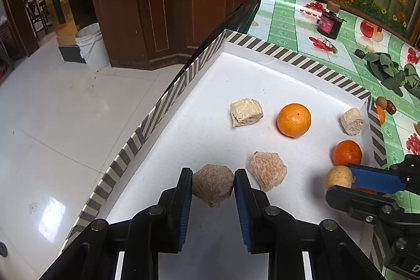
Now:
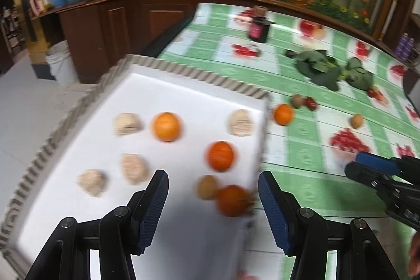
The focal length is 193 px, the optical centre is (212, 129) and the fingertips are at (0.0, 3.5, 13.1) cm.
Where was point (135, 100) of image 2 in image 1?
[237, 84]
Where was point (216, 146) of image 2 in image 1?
[349, 145]
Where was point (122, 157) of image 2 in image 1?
[259, 156]
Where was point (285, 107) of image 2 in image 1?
[380, 109]
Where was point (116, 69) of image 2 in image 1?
[215, 44]
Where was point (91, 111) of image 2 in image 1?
[188, 93]
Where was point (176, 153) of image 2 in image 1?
[304, 152]
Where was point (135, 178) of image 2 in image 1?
[275, 183]
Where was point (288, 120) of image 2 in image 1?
[382, 121]
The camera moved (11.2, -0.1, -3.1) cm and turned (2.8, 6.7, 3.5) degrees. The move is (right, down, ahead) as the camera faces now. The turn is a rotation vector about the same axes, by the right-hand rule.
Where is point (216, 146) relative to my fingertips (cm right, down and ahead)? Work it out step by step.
In image 1: (349, 145)
Lens distortion: too large to triangulate
Depth by eye: about 20.0 cm
Right of the camera = (x - centre x) * depth / focal length = (216 - 212) * 20.0 / 193 = 0.4 cm
Down from the camera = (y - centre y) * depth / focal length = (146 - 129) * 20.0 / 193 = 1.8 cm
From the fingertips = (right, down, depth) - fingertips = (0.4, 1.8, 20.0) - (0.0, 3.5, 13.1) = (0.4, -1.7, 6.9) cm
Between the fingers? no
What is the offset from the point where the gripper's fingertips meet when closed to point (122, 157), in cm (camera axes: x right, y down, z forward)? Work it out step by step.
In image 1: (259, 156)
Lens distortion: small
With the camera's turn undone = (259, 156) rotated by (-2.8, -6.7, -3.5) degrees = (238, 163)
Disparity in x = 238 - 122 = 116 px
Pixels from centre = 238 - 212 = 26 px
Depth = (focal length * move right - pixels from centre * move ahead) / disparity = (193 * 11.2 - 26 * (-3.1)) / 116 = (2161.6 - (-80.6)) / 116 = 2242.2 / 116 = 19.3 cm
Right of the camera: about -9.8 cm
Down from the camera: about 3.1 cm
From the fingertips = (right, down, depth) - fingertips = (-9.8, 3.1, 19.3) - (0.0, 3.5, 13.1) = (-9.8, -0.4, 6.2) cm
Between the fingers? no
